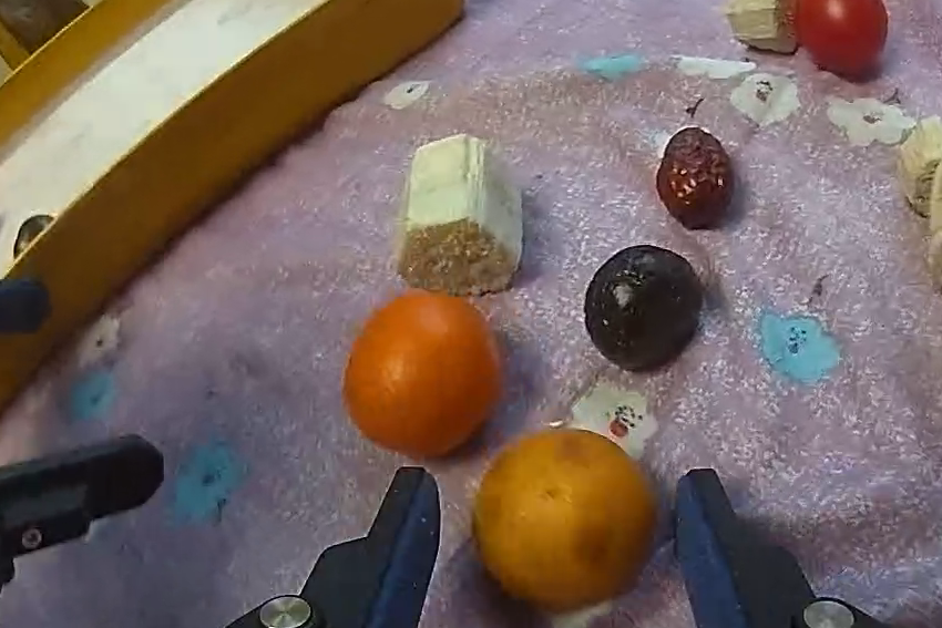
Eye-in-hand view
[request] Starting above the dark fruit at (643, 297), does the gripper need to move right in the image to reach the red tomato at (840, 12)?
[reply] yes
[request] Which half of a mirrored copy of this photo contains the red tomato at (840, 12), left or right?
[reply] left
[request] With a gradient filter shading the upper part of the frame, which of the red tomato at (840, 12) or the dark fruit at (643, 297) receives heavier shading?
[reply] the red tomato
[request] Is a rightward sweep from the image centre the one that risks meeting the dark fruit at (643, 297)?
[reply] yes
